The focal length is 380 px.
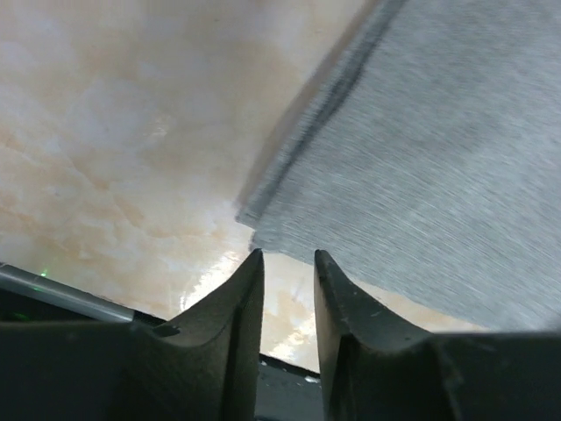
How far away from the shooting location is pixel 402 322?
79 millimetres

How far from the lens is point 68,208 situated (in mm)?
169

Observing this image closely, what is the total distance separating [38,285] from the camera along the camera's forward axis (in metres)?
0.191

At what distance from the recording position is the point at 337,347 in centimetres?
8.4

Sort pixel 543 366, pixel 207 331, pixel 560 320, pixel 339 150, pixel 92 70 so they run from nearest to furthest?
pixel 543 366 → pixel 207 331 → pixel 92 70 → pixel 339 150 → pixel 560 320

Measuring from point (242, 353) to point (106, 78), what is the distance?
11.2 centimetres

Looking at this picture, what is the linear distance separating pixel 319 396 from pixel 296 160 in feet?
0.644

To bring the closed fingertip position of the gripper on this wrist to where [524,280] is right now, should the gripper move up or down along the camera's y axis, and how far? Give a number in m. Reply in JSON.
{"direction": "down", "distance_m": 0.023}

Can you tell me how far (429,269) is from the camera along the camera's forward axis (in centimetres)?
21.4

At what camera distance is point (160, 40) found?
0.436 ft

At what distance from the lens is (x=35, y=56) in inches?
5.20

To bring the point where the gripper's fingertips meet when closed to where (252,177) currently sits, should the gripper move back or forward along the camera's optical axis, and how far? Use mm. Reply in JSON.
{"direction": "forward", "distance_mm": 19}

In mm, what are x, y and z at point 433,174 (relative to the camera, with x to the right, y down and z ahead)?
(71, -17, 174)

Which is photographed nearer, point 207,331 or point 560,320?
point 207,331

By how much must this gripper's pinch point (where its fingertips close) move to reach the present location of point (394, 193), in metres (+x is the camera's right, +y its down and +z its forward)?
(0.051, -0.027, 0.030)

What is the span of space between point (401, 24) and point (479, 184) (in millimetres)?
88

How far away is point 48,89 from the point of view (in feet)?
0.456

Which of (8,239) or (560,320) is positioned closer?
(8,239)

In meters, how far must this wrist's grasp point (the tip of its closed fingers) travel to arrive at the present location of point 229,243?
0.049

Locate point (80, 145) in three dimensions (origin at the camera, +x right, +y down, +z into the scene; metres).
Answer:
(-0.080, -0.026, 0.152)

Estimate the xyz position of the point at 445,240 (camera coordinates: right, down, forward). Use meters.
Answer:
(0.089, 0.016, 0.201)

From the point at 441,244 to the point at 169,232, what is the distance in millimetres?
141

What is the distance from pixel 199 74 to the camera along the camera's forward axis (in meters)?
0.141

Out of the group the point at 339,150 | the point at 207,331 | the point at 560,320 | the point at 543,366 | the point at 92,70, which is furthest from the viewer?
the point at 560,320

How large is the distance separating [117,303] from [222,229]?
76 millimetres

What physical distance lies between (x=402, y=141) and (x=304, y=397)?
0.675ft

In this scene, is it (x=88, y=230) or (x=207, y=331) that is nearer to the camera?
(x=207, y=331)
